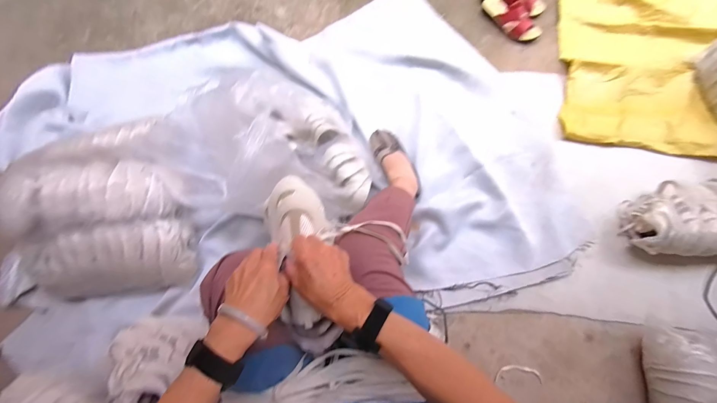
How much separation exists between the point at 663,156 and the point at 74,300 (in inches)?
70.20

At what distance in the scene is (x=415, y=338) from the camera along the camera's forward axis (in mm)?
338

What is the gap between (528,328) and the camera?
0.812 meters

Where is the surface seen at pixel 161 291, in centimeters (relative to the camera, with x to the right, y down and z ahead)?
(-52.8, 24.1, 80.9)

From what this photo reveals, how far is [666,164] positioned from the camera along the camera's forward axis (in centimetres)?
93.0

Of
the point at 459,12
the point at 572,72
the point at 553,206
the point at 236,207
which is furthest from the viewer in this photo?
the point at 459,12

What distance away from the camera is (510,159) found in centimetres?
93.3

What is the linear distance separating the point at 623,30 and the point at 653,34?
0.308 ft

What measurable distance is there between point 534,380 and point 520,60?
1017 mm

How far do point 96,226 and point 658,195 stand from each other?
1.465 metres

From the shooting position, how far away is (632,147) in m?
0.947

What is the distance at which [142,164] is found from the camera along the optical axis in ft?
2.597

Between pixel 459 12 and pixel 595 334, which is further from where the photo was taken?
pixel 459 12

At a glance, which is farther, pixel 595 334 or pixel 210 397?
pixel 595 334

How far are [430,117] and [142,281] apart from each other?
3.017 ft

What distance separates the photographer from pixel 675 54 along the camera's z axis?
1057 millimetres

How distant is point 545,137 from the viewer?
950 millimetres

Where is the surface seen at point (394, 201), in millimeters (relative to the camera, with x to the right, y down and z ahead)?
(74, 0, 625)

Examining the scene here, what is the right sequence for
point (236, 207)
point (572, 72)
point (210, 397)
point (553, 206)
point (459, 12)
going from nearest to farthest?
point (210, 397), point (236, 207), point (553, 206), point (572, 72), point (459, 12)

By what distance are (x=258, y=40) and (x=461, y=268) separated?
3.068ft

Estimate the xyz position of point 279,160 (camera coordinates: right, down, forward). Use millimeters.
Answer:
(-178, -93, 685)

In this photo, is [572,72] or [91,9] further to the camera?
[91,9]

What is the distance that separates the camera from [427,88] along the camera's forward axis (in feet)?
3.127
